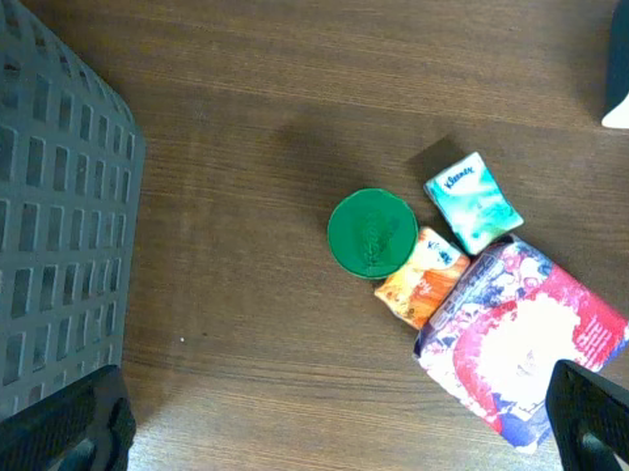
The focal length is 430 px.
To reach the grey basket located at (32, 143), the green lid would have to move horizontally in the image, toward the left.
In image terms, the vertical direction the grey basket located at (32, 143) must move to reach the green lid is down.
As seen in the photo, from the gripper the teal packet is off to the right.
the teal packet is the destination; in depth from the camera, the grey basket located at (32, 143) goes farther
